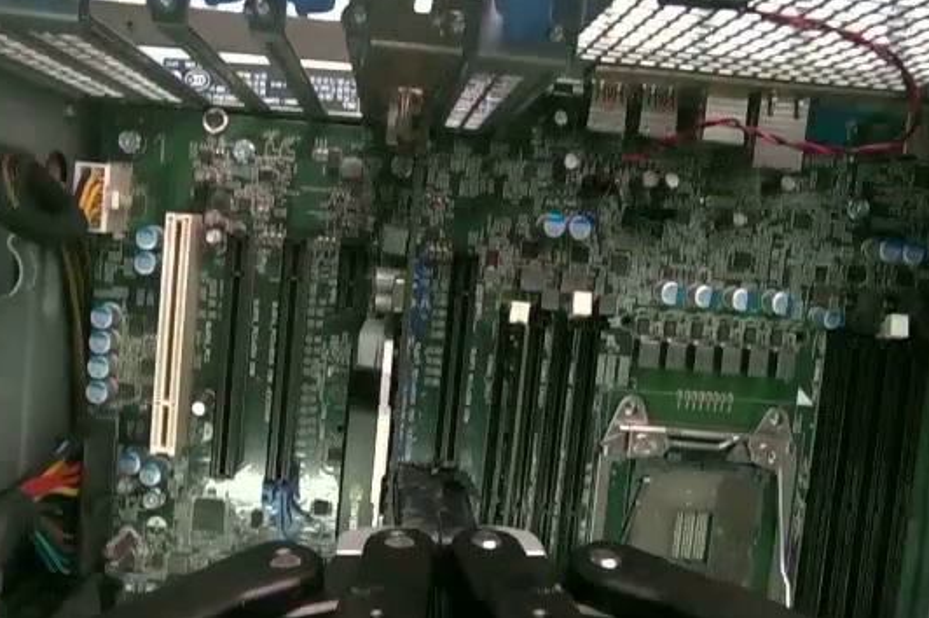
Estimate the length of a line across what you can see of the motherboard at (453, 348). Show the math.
Physical span ≈ 27.2 cm
Edges: (91, 343), (825, 355)
Apparent span = √((825 − 91)² + (355 − 343)²) = 734 px
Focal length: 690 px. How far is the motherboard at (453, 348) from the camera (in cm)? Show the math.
Depth = focal length × physical span ÷ apparent span = 690 × 27.2 ÷ 734 = 25.6 cm
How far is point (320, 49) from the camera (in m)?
0.161
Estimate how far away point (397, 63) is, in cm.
15.9
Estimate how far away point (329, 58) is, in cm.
16.8
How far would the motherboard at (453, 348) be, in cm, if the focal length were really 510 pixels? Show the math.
Depth = focal length × physical span ÷ apparent span = 510 × 27.2 ÷ 734 = 18.9 cm
